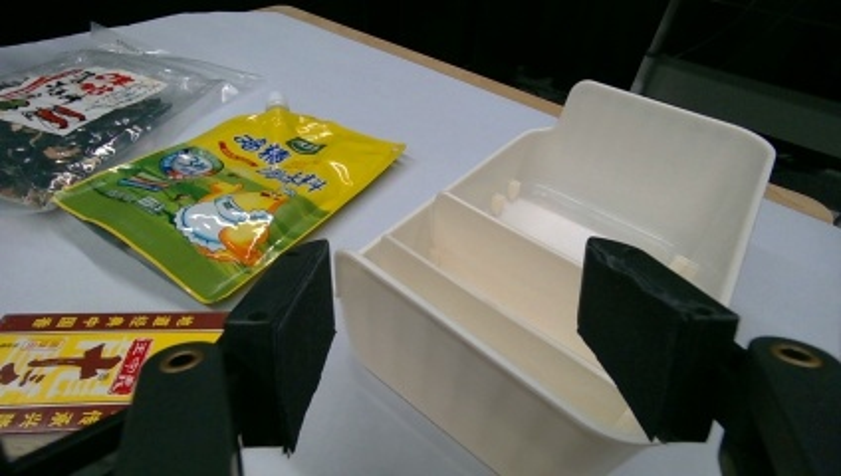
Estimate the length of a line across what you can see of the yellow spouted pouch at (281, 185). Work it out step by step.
Physical size ≈ 20.8 cm
Opposite edges: (132, 247), (390, 141)
Size in the image = √((390 - 132)² + (247 - 141)²) = 279 px
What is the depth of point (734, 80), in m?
1.429
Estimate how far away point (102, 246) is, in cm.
27.2
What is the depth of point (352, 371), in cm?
22.5
